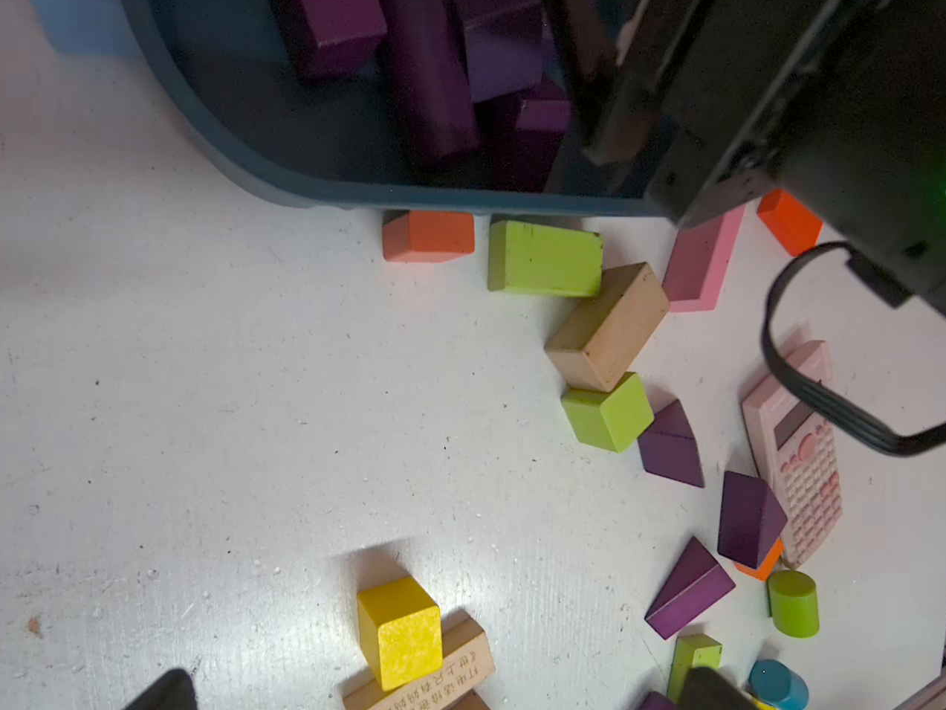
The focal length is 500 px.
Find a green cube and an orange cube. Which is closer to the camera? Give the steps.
Green cube: pixel (608, 410), depth ≈ 24.9 cm
Orange cube: pixel (426, 235), depth ≈ 19.4 cm
Comparison: 19.4 < 24.9
Closer: orange cube
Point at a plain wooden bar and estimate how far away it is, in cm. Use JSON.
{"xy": [418, 697], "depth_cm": 23.7}
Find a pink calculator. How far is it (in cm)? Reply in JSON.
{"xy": [797, 456], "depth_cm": 35.3}
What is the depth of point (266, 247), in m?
0.196
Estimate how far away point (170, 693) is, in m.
0.087
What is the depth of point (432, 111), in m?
0.192
